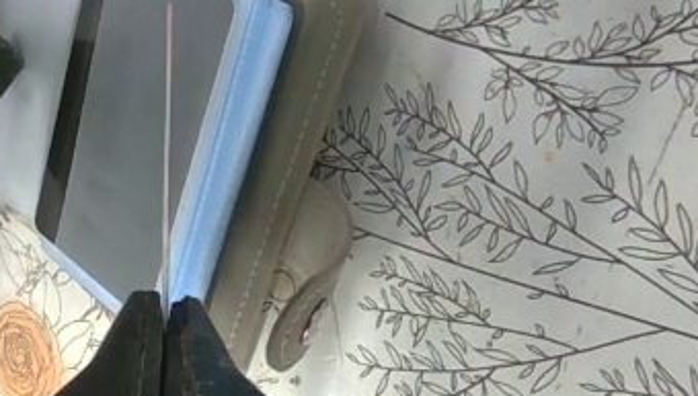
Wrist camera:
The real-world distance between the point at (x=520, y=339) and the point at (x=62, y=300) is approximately 143 millimetres.
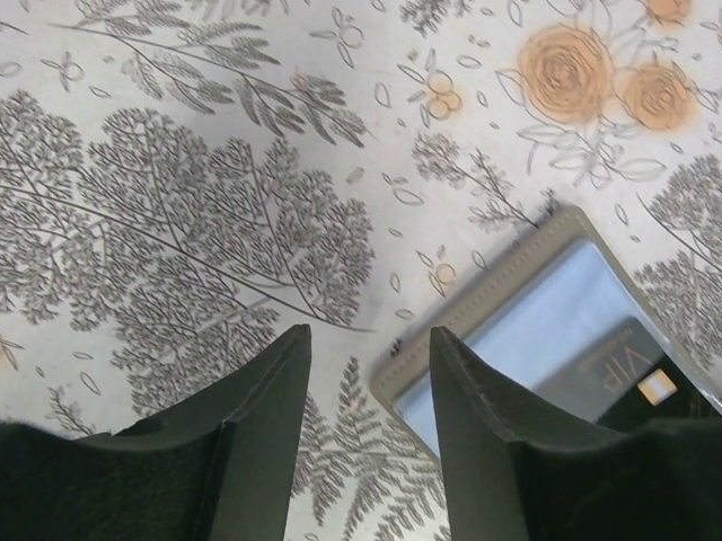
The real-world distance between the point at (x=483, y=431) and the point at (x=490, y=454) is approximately 5 millimetres.
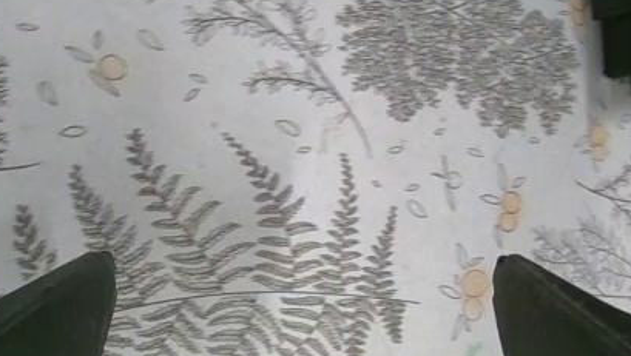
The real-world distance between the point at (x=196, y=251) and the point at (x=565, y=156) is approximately 167 millimetres.
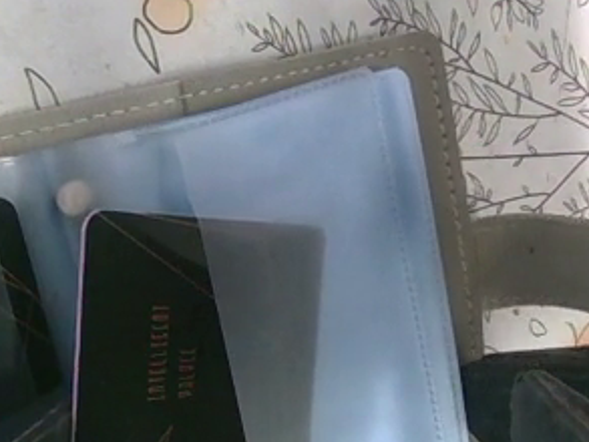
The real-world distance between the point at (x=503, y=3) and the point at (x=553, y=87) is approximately 24 millimetres.
